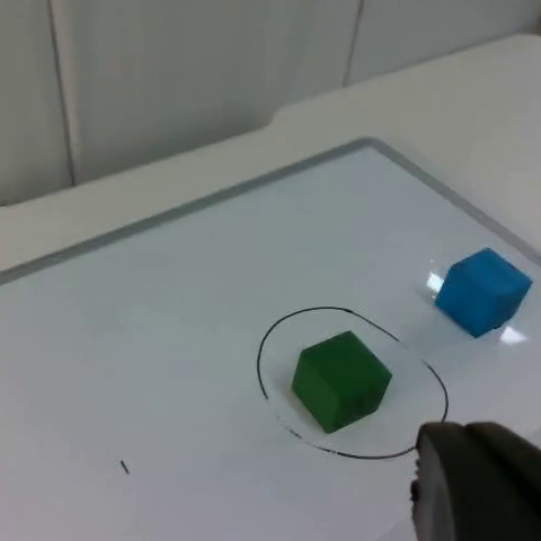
How much jaw opening does the green cube at [340, 381] require?
A) 3.9 cm
B) 6.8 cm
B
How much jaw opening does the blue cube at [482, 293] require?
A) 10.6 cm
B) 6.7 cm
C) 4.2 cm
D) 16.7 cm
B
Okay, the green cube at [340, 381] versus the blue cube at [482, 293]: which one's closer to the camera?
A) the green cube
B) the blue cube
A
